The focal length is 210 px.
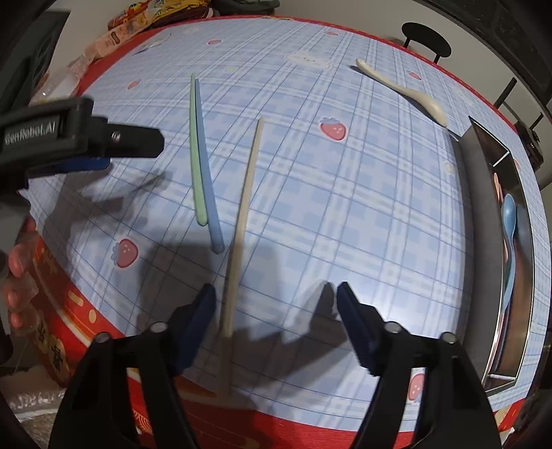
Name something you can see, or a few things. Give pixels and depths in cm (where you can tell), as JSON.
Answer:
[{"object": "steel tray", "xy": [486, 230]}, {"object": "black stool", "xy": [426, 37]}, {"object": "blue spoon", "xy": [509, 221]}, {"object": "beige chopstick", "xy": [243, 214], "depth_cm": 14.4}, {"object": "cream spoon", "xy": [403, 90], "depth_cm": 19.1}]

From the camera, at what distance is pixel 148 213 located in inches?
5.85

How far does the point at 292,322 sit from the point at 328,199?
0.088 m

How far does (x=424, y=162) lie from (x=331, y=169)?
0.104 meters

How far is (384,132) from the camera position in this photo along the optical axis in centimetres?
17.3

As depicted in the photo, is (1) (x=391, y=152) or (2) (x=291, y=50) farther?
(2) (x=291, y=50)

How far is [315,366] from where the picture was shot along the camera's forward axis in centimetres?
11.2

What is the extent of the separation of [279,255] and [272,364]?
72mm

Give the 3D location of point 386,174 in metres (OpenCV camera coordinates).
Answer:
(0.094, -0.046, 0.157)

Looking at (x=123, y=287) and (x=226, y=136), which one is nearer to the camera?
(x=123, y=287)

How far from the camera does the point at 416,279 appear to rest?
0.420 feet

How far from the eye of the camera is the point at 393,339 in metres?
0.062

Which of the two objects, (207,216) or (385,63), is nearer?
(207,216)

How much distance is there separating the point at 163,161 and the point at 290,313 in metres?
0.163

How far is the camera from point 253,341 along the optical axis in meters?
0.119

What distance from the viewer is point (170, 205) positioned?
15.0 centimetres

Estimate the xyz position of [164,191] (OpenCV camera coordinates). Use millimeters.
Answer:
(-90, -31, 155)

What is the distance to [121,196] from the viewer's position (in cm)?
15.6
